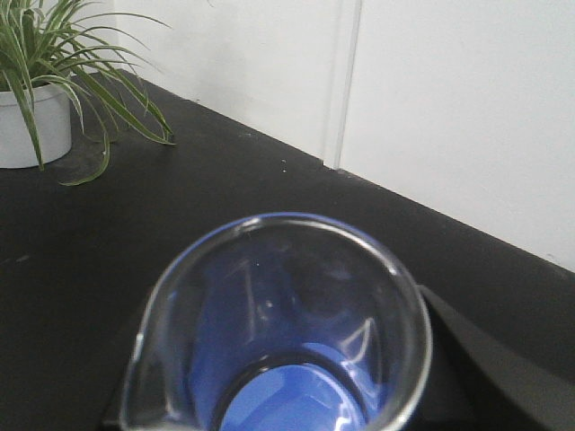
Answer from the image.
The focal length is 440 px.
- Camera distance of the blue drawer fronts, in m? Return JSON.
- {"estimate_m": null}
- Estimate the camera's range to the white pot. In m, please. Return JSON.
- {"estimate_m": 0.720}
